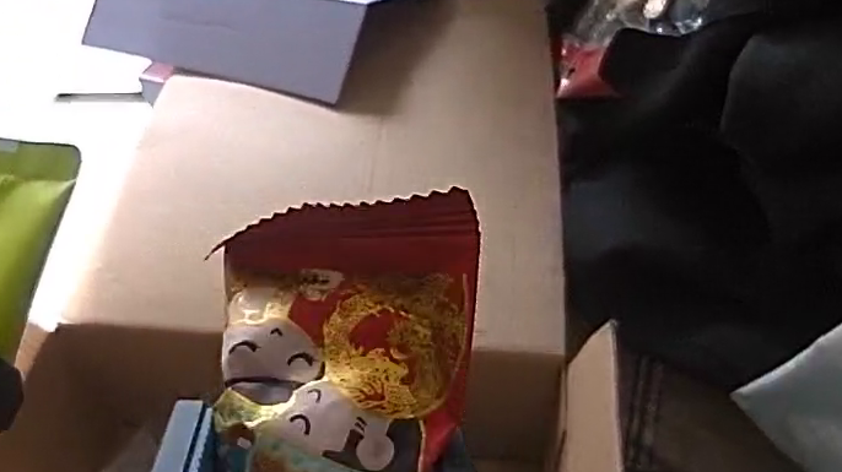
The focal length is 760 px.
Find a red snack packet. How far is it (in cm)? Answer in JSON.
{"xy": [346, 340], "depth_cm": 11.4}
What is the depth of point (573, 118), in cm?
35.1
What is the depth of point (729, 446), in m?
0.30
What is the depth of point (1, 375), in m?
0.15
